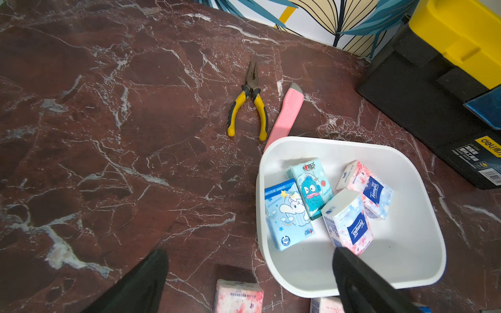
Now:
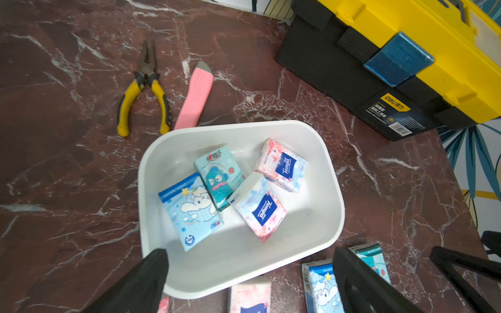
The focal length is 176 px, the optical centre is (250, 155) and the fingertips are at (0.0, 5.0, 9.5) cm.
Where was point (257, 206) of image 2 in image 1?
[352, 222]
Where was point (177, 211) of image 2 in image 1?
[276, 210]
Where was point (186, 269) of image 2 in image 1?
[282, 268]
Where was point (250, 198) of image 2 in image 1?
[348, 213]
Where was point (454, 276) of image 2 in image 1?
out of view
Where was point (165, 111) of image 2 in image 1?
[265, 121]
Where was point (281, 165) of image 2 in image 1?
[369, 188]
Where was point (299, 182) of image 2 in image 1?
[386, 210]
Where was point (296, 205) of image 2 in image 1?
[379, 233]
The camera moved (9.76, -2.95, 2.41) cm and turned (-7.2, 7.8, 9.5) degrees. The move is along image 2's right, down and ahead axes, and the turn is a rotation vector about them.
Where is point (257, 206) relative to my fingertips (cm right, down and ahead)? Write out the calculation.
Same point in image 1: (352, 222)
Lens distortion: small
With the camera's turn undone = (352, 222) rotated by (7.2, -7.8, -9.5) degrees = (326, 180)
Shift in x = 326 − 257 = 69 px
Pixels from centre = 326 − 250 = 76 px
Depth = (focal length × move right − pixels from centre × move ahead) / shift = (176 × 9.76 − 76 × 2.41) / 69 = (1717.76 − 183.16) / 69 = 1534.6 / 69 = 22.2 cm
Right of the camera ≈ 0.9 cm
Down from the camera ≈ 6.0 cm
Offset = (right, down, depth) − fingertips = (0.9, 6.0, 22.2) − (0.0, 5.0, 9.5) = (0.9, 1.0, 12.7) cm
If I closed now, would that point be between the fingertips? no
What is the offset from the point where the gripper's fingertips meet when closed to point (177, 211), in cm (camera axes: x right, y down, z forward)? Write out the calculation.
Same point in image 1: (276, 210)
Lens distortion: small
With the camera's turn undone = (276, 210) rotated by (7.2, -7.8, -9.5) degrees = (258, 183)
Shift in x = 258 − 177 = 81 px
Pixels from centre = 258 − 250 = 8 px
Depth = (focal length × move right − pixels from centre × move ahead) / shift = (176 × 9.76 − 8 × 2.41) / 81 = (1717.76 − 19.28) / 81 = 1698.48 / 81 = 21.0 cm
Right of the camera ≈ -8.7 cm
Down from the camera ≈ 6.2 cm
Offset = (right, down, depth) − fingertips = (-8.7, 6.2, 21.0) − (0.0, 5.0, 9.5) = (-8.7, 1.2, 11.5) cm
If I closed now, would that point be between the fingertips? no
